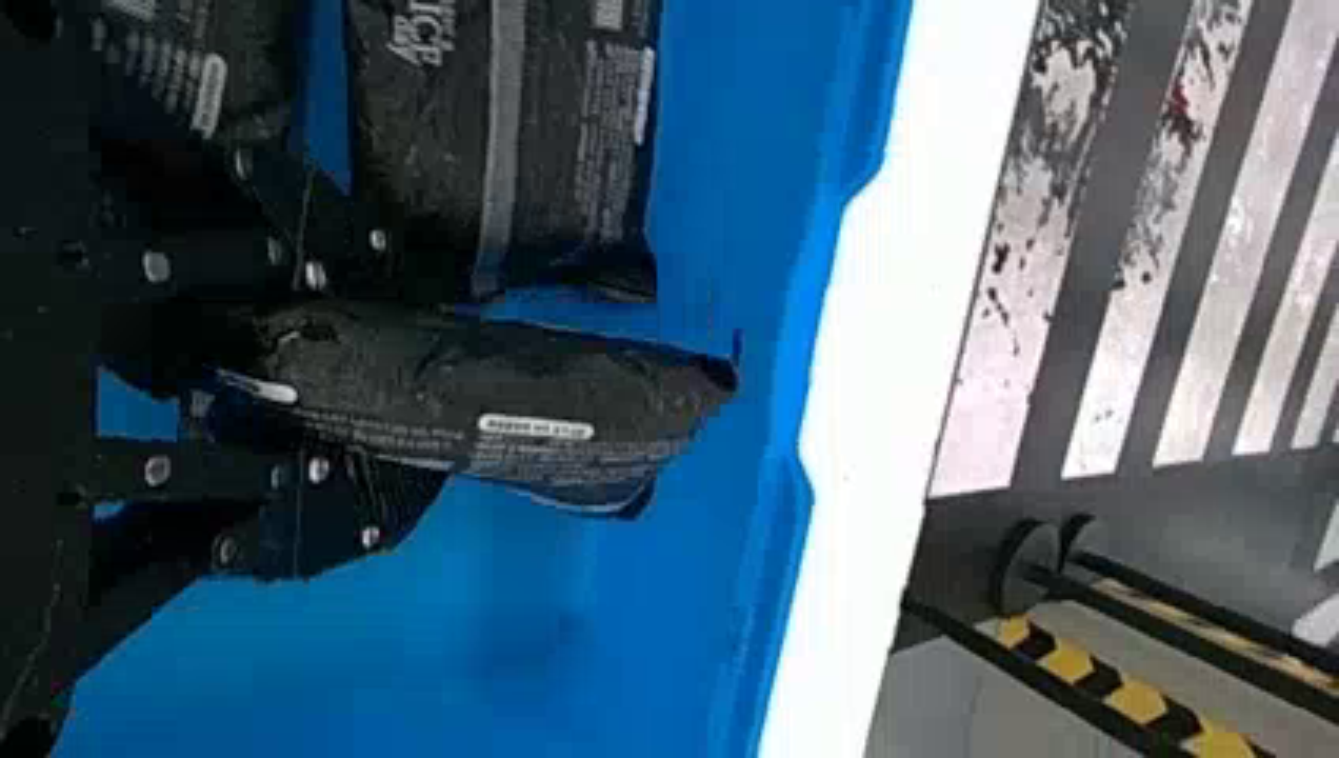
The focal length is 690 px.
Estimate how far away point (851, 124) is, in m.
0.174
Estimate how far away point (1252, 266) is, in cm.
272.7
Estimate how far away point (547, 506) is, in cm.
23.7
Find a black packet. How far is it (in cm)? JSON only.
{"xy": [503, 86], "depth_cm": 16.3}
